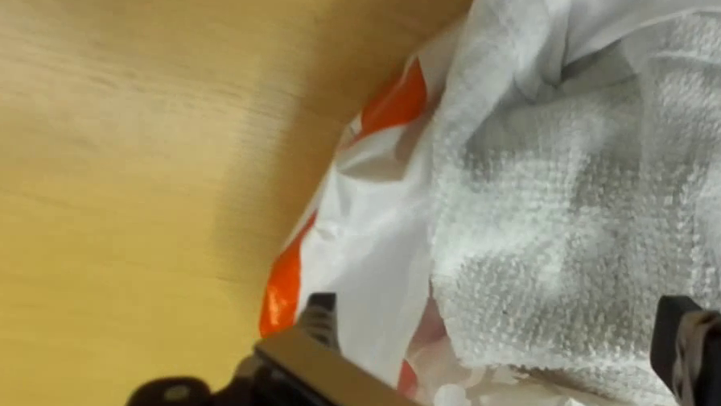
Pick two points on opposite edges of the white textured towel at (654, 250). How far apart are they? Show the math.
Physical size ≈ 15.1 cm
Edges: (621, 398), (707, 14)
Apparent size = √((707 - 621)² + (398 - 14)²) = 394 px
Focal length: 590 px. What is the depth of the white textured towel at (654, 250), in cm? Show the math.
Depth = focal length · physical size / apparent size = 590 · 15.1 / 394 = 22.6 cm
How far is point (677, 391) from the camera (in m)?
0.150
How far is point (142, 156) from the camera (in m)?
0.273
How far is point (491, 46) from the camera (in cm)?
19.7
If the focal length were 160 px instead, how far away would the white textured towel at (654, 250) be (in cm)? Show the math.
Depth = focal length · physical size / apparent size = 160 · 15.1 / 394 = 6.1 cm
